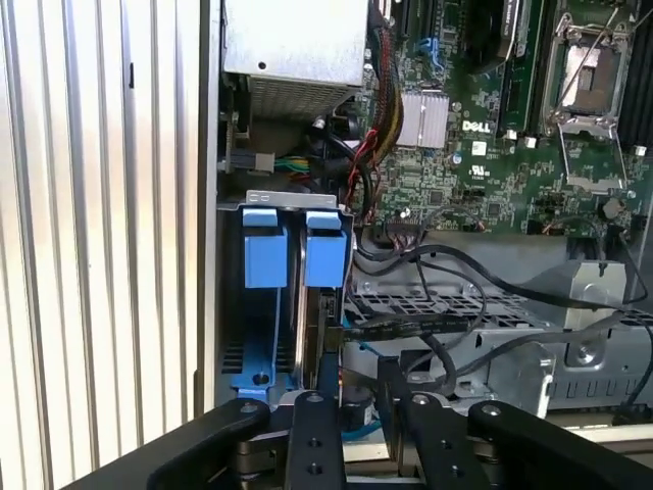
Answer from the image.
Operator: Which one is farther, camera-wise: the spot at (399, 434) or the disk @ (308, 327)?
Robot: The disk @ (308, 327)
Operator: Next, the distance between the disk @ (308, 327) and the spot at (483, 290). [cm]
Robot: 22.7 cm
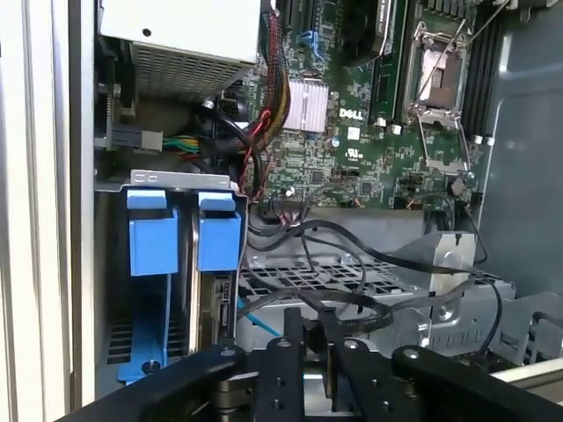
Operator: Which one is farther, camera-wise: the spot at (54, 245) or the spot at (361, 196)?
Robot: The spot at (361, 196)
Operator: Next, the distance between the spot at (492, 63) and the spot at (47, 65). [cm]
Robot: 43.6 cm
